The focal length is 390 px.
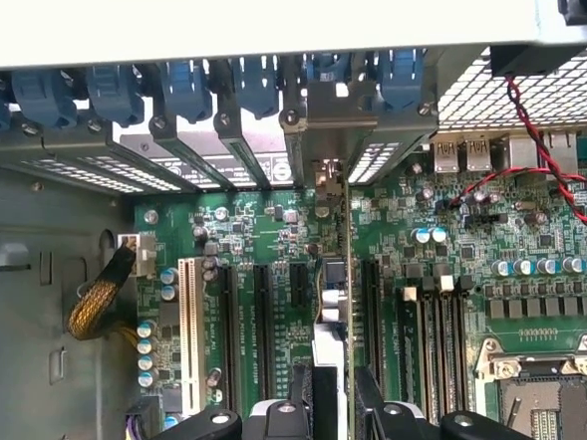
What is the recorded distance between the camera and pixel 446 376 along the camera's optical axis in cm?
21.8

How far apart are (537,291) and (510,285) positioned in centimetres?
1.6

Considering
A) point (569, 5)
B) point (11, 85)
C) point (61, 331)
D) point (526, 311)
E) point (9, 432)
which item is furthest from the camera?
point (526, 311)

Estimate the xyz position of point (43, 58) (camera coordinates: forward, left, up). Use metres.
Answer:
(0.081, 0.051, 0.033)

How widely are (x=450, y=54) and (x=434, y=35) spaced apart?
0.040 meters

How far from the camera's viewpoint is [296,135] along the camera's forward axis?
0.418 feet

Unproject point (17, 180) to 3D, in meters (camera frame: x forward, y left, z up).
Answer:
(0.149, 0.105, 0.015)

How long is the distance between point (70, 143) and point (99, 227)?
94mm

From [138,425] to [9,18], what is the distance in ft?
0.619

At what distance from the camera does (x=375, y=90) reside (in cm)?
11.8

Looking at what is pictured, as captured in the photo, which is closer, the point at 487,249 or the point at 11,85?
the point at 11,85

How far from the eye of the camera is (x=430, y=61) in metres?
0.116

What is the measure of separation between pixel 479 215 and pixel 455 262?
30 millimetres

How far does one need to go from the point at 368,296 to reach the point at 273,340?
0.060 m

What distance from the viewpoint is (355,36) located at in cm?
7.9

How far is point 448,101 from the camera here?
0.509 ft

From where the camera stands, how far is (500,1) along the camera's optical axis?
0.078 metres

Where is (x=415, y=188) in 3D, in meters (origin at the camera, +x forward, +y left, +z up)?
(0.228, -0.071, 0.018)

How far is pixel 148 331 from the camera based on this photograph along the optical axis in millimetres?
220

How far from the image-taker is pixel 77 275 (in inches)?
7.33

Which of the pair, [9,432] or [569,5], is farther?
[9,432]

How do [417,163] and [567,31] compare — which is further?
[417,163]

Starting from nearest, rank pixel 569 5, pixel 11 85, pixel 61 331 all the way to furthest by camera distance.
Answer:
1. pixel 569 5
2. pixel 11 85
3. pixel 61 331
